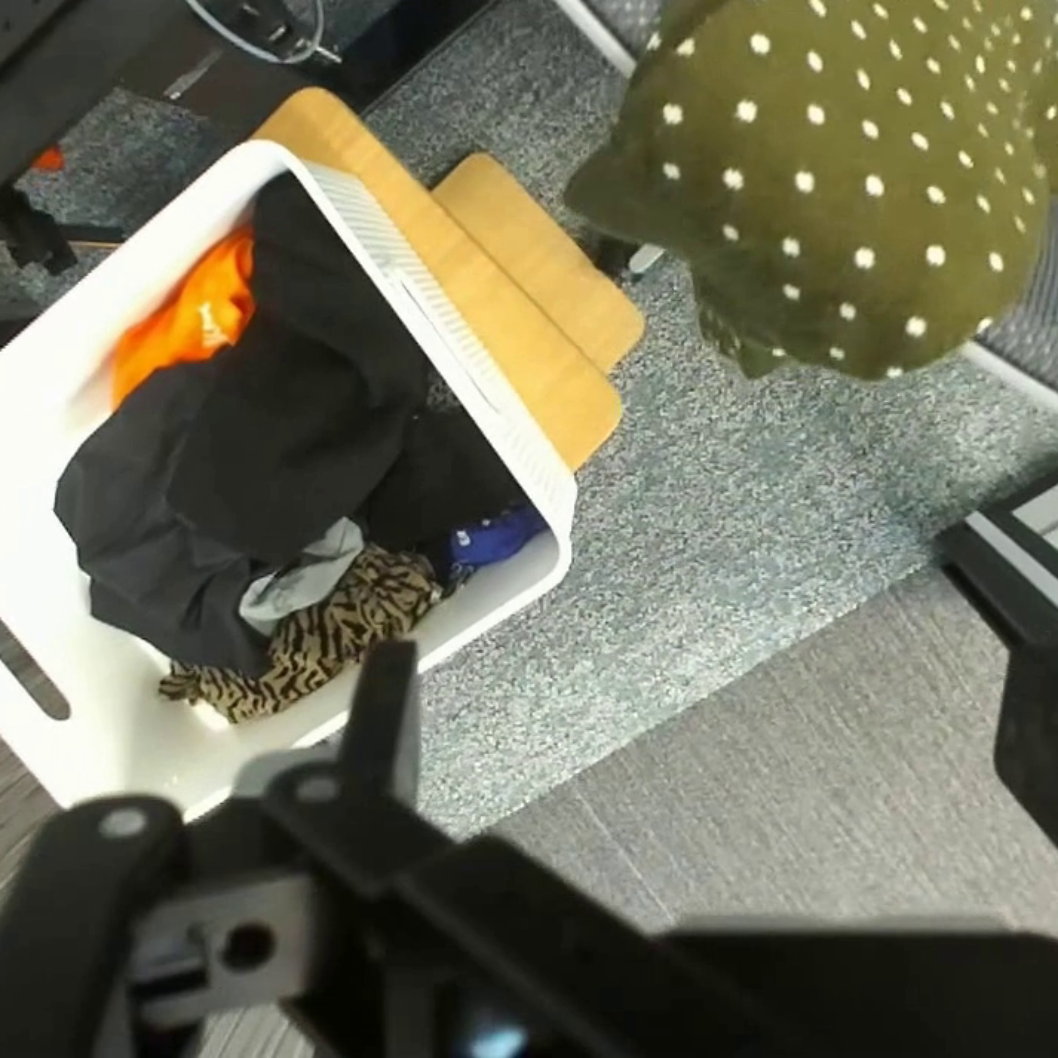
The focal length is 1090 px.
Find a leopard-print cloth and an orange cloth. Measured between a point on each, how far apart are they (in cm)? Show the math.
Leopard-print cloth: at (382, 595), depth ≈ 73.4 cm
Orange cloth: at (184, 333), depth ≈ 71.6 cm
Difference in the image plane ≈ 21.6 cm
Depth difference = 73.4 - 71.6 = 1.8 cm
Distance = √(difference in the image plane² + depth difference²) = √(21.6² + 1.8²) = 21.7 cm
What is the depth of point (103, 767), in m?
0.755
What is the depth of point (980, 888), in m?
1.564
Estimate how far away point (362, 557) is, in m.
0.733
